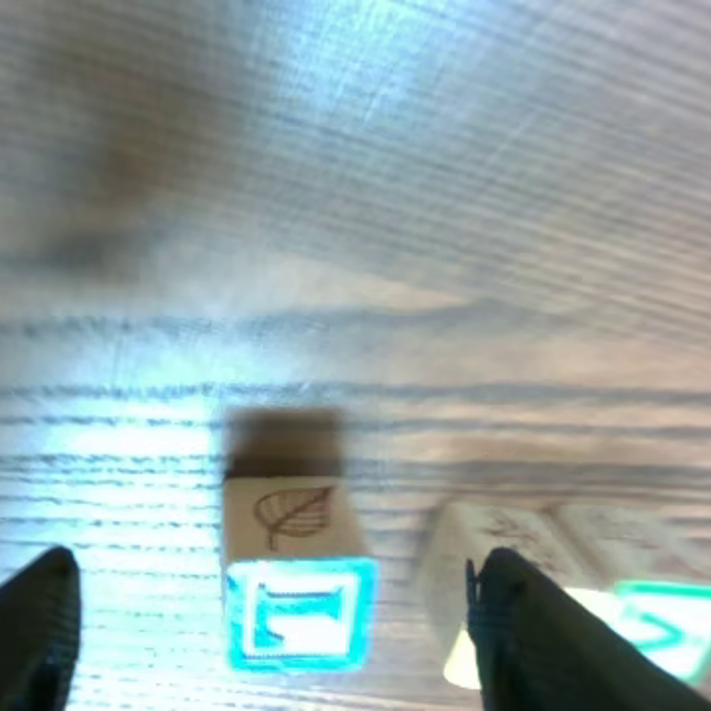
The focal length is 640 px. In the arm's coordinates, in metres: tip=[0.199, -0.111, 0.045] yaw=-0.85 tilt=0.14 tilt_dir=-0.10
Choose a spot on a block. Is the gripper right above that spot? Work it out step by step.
Block: pixel (299, 565)
Going straight down, the gripper lands at: (240, 418)
Offset right in the picture ≈ 0.010 m
Offset up in the picture ≈ -0.019 m
Picture right, in the arm's axes = (cos(yaw), sin(yaw)) = (cos(-0.85), sin(-0.85)) = (0.660, -0.751)
Picture up, in the arm's axes = (-sin(yaw), cos(yaw)) = (0.751, 0.660)
Move = offset right × picture right + offset up × picture up = 0.010 × (0.660, -0.751) + (-0.019) × (0.751, 0.660) = (-0.008, -0.020) m
Goal = tip + move = (0.199, -0.111) + (-0.008, -0.020) = (0.191, -0.131) m
Length of the move = √((-0.008)² + (-0.020)²) = 0.022 m
Lined up (within 0.02 m)? 0.022 ≥ 0.02, so no
